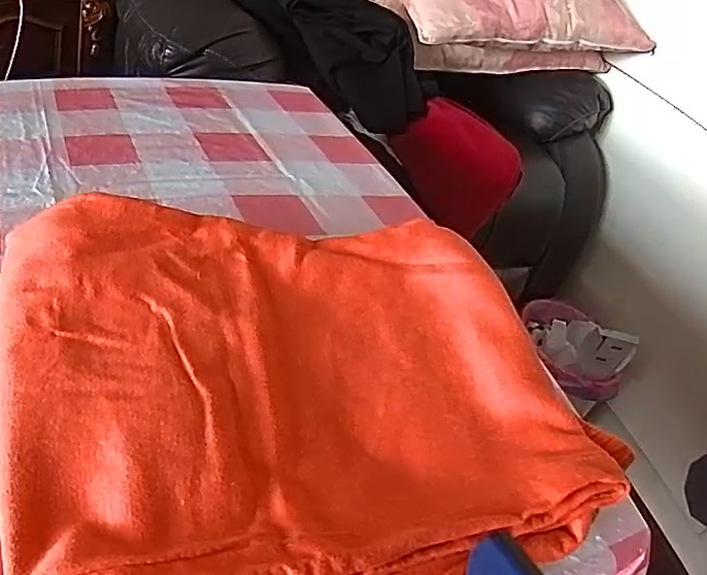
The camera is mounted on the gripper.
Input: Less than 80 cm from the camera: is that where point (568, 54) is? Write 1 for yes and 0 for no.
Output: 0
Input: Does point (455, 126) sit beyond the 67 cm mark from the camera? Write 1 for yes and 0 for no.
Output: 1
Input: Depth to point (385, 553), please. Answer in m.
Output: 0.234 m
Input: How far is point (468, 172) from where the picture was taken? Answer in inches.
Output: 36.7 in
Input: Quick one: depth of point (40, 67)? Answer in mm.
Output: 1094 mm
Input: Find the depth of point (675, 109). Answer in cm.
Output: 109.1 cm
